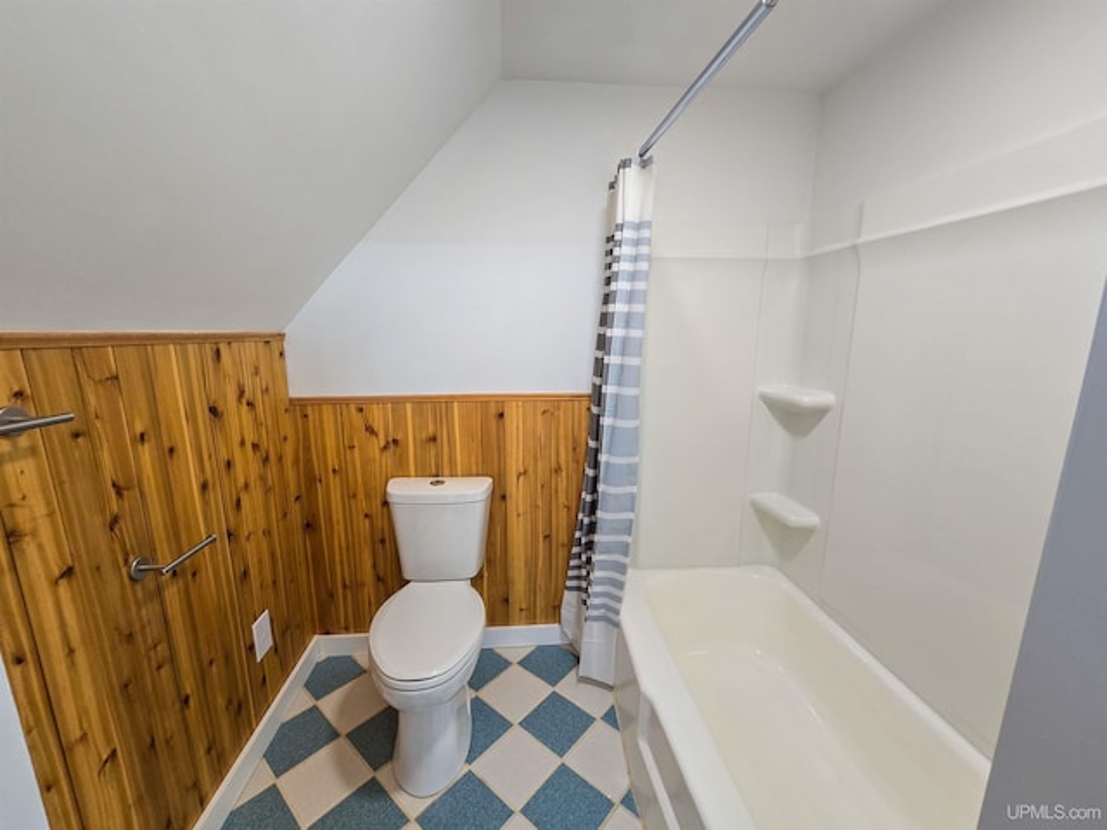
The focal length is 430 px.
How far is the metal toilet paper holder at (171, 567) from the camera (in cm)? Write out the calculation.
Edges: (128, 569), (216, 541)
Real span: about 21.8 cm
Span in pixels = sqrt((216 - 128)^2 + (569 - 541)^2) = 92 px
Depth = focal length * real span / span in pixels = 430 * 21.8 / 92 = 101.9 cm
